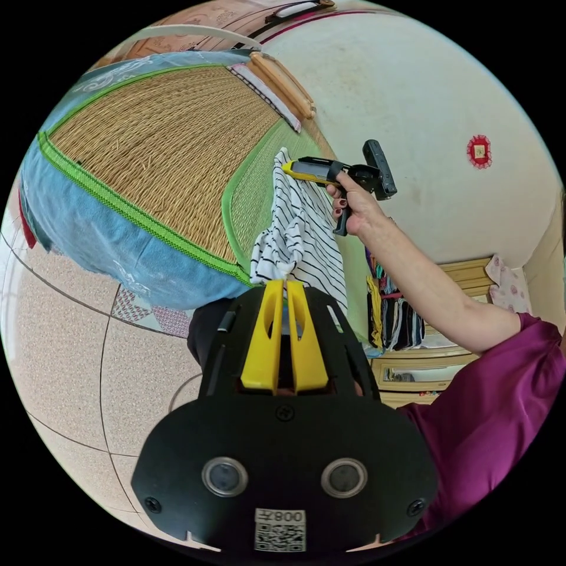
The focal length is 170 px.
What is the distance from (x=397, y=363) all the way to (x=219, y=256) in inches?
123.66

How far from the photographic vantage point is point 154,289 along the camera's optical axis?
0.317 meters

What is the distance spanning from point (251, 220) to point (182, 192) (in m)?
0.156

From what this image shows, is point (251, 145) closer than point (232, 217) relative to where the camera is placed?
No

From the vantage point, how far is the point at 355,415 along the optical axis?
4.5cm

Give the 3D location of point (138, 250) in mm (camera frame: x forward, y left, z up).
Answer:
(190, 226, 58)

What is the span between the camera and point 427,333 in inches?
80.54

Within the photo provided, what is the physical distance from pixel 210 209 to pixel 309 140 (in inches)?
37.60

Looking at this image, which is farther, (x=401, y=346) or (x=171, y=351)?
(x=401, y=346)

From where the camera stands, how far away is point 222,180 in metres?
0.291

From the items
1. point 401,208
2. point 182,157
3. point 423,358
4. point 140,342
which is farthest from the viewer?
point 423,358

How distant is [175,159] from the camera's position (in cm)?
20.2

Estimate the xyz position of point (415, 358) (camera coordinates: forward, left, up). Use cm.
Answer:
(208.5, -218.3, -117.0)

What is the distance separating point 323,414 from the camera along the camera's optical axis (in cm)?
4.6

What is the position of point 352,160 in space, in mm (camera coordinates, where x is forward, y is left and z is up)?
(1212, -643, 1212)

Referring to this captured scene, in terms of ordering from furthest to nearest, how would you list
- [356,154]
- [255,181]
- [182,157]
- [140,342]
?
[356,154], [140,342], [255,181], [182,157]

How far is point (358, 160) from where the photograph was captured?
1.189m

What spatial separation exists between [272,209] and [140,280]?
0.366m

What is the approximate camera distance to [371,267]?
165.1cm

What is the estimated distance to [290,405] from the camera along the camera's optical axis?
0.050 meters

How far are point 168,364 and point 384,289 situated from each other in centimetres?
257.6

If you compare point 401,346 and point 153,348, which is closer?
point 153,348

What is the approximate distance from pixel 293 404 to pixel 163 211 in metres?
0.284
